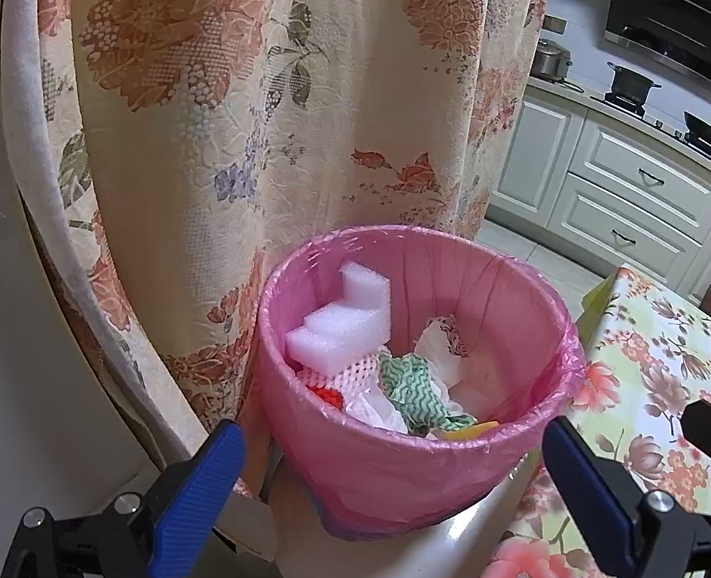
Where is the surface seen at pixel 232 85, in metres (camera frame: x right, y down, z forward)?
(-0.058, -0.093, 0.151)

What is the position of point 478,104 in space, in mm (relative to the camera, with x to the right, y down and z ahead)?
(148, -235, 426)

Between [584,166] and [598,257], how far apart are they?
1.462 feet

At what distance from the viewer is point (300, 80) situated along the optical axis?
0.23 meters

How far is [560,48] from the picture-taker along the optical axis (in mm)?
1394

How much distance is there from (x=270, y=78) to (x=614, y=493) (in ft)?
0.83

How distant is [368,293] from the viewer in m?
0.34

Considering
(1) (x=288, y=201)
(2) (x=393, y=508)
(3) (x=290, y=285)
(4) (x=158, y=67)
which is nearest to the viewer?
(4) (x=158, y=67)

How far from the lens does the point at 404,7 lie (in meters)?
0.24

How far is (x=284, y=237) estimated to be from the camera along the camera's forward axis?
29.6 cm

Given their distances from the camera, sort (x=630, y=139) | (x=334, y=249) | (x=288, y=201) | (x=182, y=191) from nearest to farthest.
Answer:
1. (x=182, y=191)
2. (x=288, y=201)
3. (x=334, y=249)
4. (x=630, y=139)

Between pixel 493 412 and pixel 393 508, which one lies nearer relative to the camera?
pixel 393 508

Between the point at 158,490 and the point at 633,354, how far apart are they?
462 millimetres

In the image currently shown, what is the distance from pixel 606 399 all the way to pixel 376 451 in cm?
25.9

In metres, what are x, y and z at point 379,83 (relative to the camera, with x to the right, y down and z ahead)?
(0.016, -0.168, 0.281)

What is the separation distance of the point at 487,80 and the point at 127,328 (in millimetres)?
464

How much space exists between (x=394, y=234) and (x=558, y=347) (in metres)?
0.18

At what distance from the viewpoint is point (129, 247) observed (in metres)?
0.17

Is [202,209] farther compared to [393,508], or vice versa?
[393,508]

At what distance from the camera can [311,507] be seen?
332 mm

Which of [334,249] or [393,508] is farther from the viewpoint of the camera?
[334,249]

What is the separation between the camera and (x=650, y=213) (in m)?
1.30

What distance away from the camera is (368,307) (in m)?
0.34
